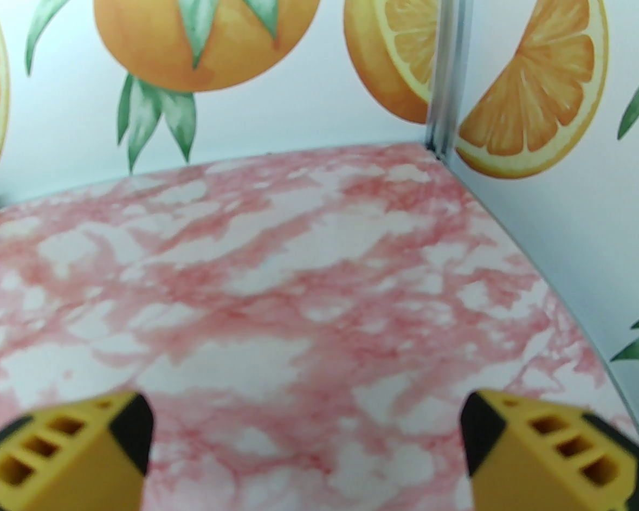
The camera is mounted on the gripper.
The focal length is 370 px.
Where along the depth axis is point (169, 86), counting from the camera? Answer in mm. Tell me briefly. Answer: Roughly 363 millimetres.
Determine whether point (538, 487) or point (399, 349) is closer to the camera. Tell me briefly. Answer: Point (538, 487) is the nearer one.
Give the 3D distance separating point (594, 131) and point (399, 349). Answer in mm. Tell me briefly. Answer: Somewhere around 267 millimetres.
